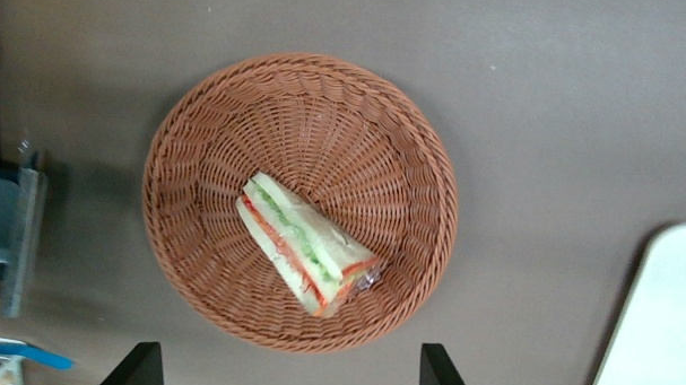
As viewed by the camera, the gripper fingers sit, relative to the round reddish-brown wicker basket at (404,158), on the left.
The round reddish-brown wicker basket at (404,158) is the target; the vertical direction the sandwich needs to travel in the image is up.
